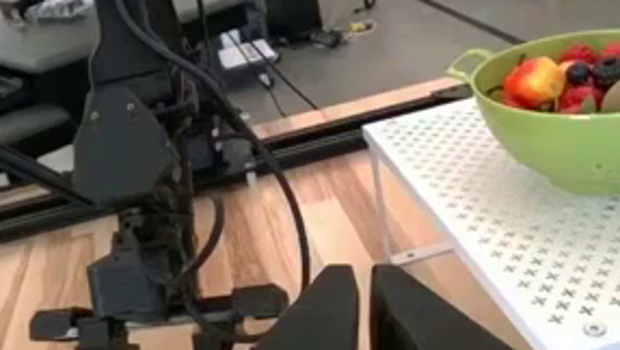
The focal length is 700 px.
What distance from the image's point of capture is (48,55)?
42.81 inches

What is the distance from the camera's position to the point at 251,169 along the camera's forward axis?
2.867 feet

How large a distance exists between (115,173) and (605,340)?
28.7 centimetres

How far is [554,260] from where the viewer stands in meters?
0.385

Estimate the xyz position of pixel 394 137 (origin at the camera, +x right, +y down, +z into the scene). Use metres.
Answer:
(0.068, -0.031, 0.573)

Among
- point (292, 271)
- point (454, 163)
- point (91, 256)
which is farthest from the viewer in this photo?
point (91, 256)

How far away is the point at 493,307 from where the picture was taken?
0.576 meters

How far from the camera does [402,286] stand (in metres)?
0.097

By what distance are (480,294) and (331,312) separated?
0.532 metres

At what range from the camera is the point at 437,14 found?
4148mm

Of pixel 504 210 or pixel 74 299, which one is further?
pixel 74 299

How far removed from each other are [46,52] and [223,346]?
2.541 ft

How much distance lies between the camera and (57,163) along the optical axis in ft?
3.452

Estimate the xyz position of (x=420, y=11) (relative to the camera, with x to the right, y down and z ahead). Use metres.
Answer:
(0.654, -0.973, 4.219)

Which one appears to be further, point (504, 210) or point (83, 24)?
point (83, 24)

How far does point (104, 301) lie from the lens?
0.447 meters

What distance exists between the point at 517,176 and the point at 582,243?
0.091 m

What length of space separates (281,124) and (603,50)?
0.593m

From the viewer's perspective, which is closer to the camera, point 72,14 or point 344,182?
point 344,182

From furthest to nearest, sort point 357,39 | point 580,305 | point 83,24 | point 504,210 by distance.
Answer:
1. point 357,39
2. point 83,24
3. point 504,210
4. point 580,305

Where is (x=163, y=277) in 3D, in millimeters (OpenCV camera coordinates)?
(-93, 65, 444)

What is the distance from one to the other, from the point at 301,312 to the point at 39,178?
813mm

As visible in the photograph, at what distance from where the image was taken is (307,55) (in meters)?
3.841
